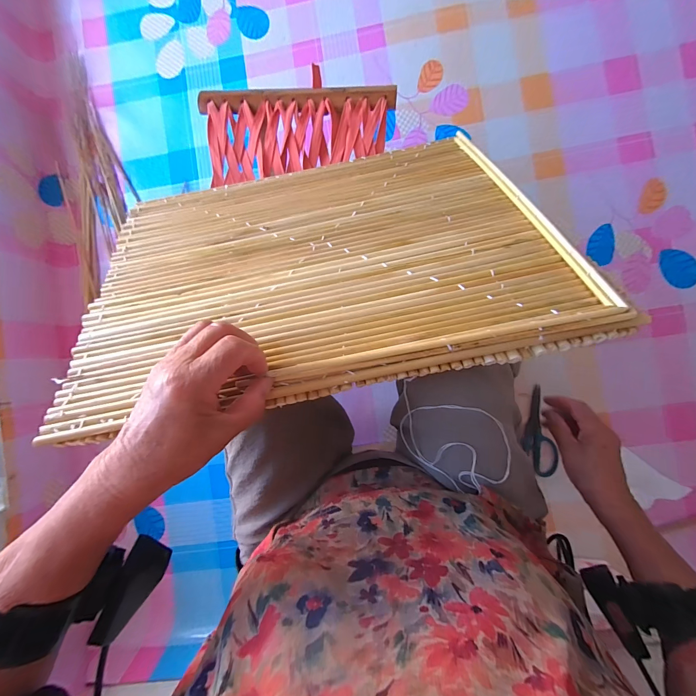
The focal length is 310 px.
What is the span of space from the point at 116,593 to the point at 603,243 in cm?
88.0

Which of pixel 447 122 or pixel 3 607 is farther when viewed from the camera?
pixel 447 122

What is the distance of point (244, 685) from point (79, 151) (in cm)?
99.0

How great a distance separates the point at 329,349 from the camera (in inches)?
10.53

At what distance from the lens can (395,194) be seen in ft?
1.252

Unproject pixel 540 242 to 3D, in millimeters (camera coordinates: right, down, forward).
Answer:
(189, -104, 309)

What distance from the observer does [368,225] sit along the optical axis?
13.94 inches

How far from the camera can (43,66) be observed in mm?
697

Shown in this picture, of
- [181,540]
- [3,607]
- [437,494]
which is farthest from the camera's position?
[181,540]

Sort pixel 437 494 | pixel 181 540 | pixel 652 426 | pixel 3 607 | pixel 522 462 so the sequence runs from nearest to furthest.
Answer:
pixel 3 607 < pixel 437 494 < pixel 522 462 < pixel 652 426 < pixel 181 540

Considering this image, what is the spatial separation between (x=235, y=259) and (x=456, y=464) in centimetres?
33.0

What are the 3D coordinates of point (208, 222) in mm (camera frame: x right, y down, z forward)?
(-174, -156, 392)

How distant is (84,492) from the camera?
194 mm

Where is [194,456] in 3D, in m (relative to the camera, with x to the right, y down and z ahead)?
(-0.098, 0.069, 0.201)

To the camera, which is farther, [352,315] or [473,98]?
[473,98]

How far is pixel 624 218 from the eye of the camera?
0.636 meters

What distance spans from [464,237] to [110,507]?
36.7 centimetres

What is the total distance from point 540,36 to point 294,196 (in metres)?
0.694

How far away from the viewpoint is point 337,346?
0.882 feet

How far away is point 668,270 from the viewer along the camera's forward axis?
0.626 metres

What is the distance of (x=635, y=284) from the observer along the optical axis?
2.071 ft

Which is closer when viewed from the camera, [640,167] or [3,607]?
[3,607]

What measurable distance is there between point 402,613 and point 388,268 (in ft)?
0.889
